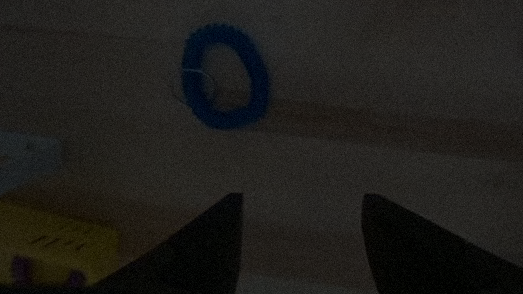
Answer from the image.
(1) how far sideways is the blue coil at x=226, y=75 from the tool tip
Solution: Left: 0.033 meters
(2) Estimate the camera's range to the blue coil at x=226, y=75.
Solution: 0.211 meters
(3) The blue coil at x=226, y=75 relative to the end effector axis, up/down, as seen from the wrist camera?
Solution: Up: 0.016 meters
